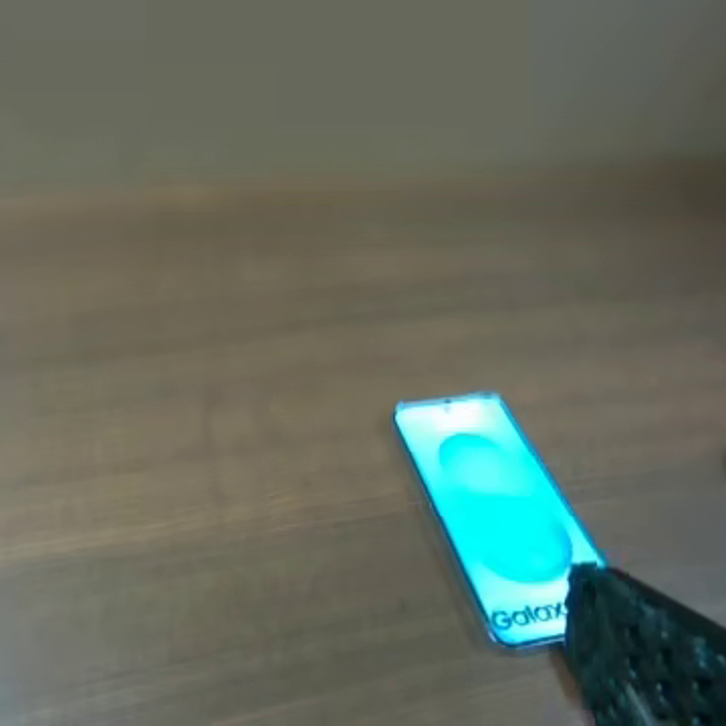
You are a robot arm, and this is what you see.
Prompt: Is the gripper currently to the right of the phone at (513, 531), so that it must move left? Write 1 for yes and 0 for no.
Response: 0

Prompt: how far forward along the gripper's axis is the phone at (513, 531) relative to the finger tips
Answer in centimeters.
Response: Roughly 18.6 cm.

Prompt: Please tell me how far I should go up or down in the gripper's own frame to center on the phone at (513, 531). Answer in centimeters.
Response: Down 14.6 cm.

